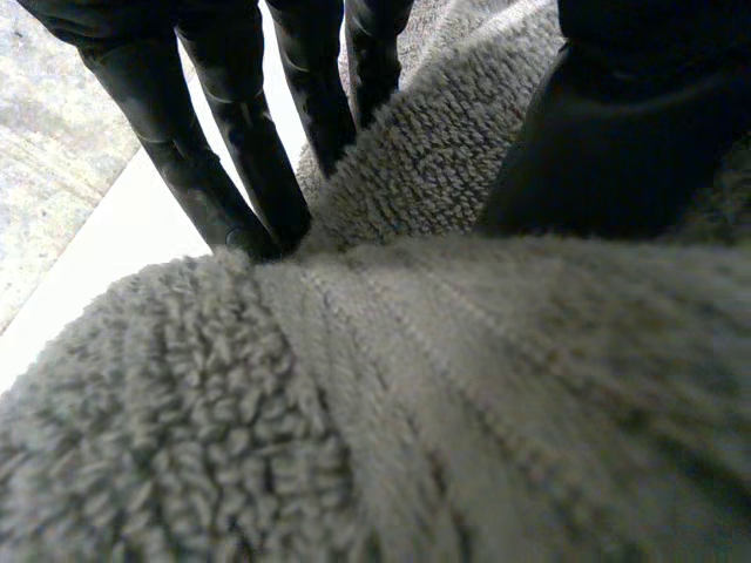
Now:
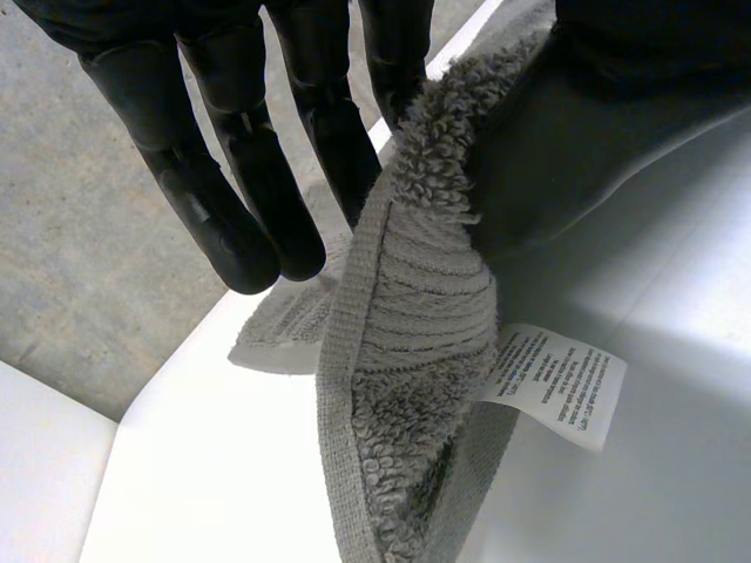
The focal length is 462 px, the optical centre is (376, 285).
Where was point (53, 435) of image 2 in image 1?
out of view
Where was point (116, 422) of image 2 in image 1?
out of view
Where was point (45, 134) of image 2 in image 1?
out of view
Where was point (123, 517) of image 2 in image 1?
out of view
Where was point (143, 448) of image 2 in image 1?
out of view
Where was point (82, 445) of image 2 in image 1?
out of view
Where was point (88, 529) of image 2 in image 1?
out of view
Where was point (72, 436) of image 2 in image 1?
out of view
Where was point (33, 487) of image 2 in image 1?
out of view
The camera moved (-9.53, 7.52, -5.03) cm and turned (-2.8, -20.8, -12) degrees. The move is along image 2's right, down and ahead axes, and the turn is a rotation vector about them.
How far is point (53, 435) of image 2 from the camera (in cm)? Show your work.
In image 1: out of view, so can't triangulate
Estimated depth ≈ 49.9 cm
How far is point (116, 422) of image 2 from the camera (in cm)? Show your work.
In image 1: out of view, so can't triangulate
Estimated depth ≈ 60.5 cm
